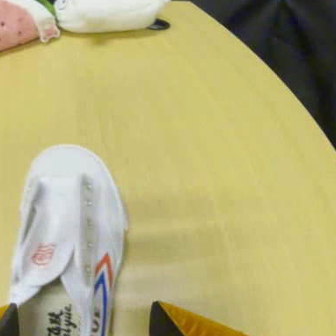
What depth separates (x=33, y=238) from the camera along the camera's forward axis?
0.168 m

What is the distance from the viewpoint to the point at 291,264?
255mm

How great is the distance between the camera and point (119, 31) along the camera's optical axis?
453 millimetres

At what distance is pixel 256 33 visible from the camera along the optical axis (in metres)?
0.807

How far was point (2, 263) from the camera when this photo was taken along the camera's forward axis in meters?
0.207

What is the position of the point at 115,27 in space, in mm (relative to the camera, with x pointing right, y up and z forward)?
(-73, 279, 428)

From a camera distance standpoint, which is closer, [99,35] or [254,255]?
[254,255]

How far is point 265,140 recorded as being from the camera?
35.0 centimetres

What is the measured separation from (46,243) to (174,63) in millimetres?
362

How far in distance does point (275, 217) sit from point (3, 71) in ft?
1.457

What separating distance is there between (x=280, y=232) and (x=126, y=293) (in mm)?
171

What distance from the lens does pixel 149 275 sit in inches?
8.94

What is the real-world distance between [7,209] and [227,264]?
22.0cm

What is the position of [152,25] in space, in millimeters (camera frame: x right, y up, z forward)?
(-9, 306, 469)

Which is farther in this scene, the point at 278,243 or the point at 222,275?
the point at 278,243

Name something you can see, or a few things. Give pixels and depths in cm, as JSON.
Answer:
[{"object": "white shoe", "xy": [69, 258], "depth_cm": 16.5}, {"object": "worktop", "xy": [220, 152], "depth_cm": 32.5}]

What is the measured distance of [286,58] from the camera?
80.0 centimetres

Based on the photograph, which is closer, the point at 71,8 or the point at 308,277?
the point at 308,277
